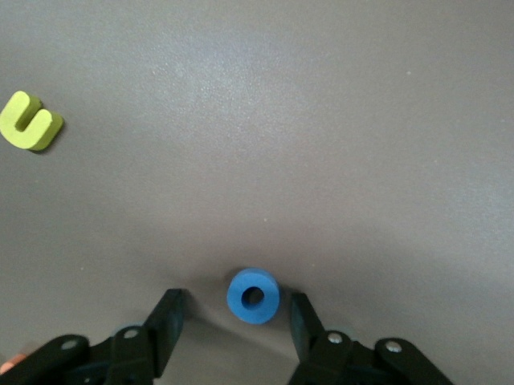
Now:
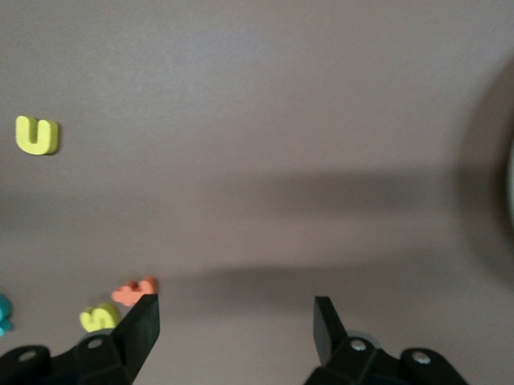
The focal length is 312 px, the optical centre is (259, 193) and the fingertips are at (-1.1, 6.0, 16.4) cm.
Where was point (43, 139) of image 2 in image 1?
[34, 132]
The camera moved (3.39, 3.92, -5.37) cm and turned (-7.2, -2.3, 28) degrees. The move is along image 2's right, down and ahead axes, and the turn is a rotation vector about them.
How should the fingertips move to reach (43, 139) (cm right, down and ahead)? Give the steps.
Same point in image 1: (34, 132)
Lens distortion: small
With the camera's turn undone = (34, 132) rotated by (7.2, 2.3, -28) degrees = (39, 204)
Parallax in y = 204 - 139 = 65 px
Pixels from centre = 204 - 193 = 11 px
Depth = (focal length · move down - pixels from centre · move ahead) / parallax = (312 · 3.92 - 11 · (-5.37)) / 65 = (1223.04 - (-59.07)) / 65 = 1282.11 / 65 = 19.7 cm
Right of the camera ≈ -13.8 cm
Down from the camera ≈ -3.5 cm
Offset = (right, down, depth) - fingertips = (-13.8, -3.5, 19.7) - (-1.1, 6.0, 16.4) = (-12.7, -9.5, 3.3) cm
Between the fingers? no
